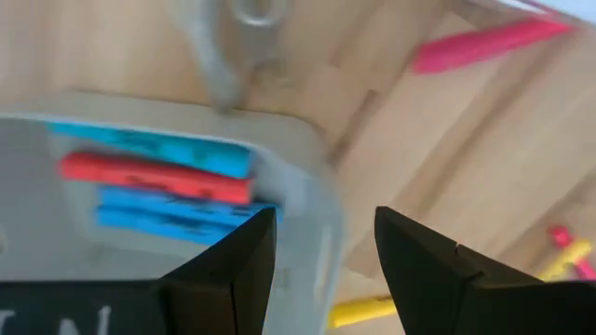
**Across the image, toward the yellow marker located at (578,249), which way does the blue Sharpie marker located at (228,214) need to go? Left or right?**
right

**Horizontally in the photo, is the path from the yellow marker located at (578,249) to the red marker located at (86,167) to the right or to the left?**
left

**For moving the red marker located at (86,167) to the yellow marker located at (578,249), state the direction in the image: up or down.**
down

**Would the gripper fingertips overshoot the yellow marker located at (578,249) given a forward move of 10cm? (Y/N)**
Y

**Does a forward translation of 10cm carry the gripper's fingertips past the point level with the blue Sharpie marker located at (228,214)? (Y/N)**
Y

